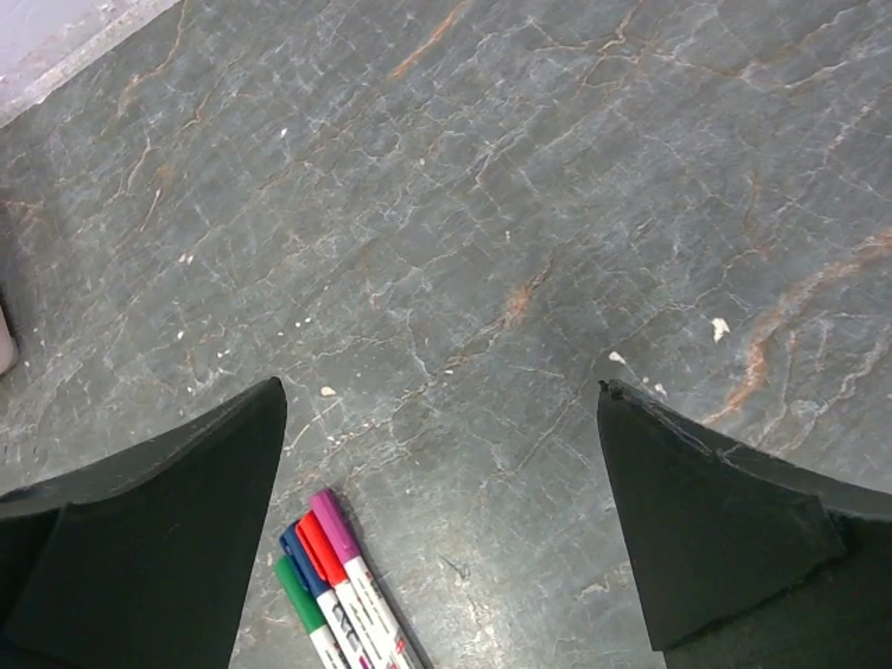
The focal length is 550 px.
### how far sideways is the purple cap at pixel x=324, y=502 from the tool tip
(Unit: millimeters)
left by 63 mm

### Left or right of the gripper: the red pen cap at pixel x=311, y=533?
left

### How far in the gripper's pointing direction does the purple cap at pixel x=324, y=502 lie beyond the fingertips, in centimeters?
3.4 cm

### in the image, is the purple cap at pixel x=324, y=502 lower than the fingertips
yes

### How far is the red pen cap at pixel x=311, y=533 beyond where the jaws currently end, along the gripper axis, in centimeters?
2.1 cm

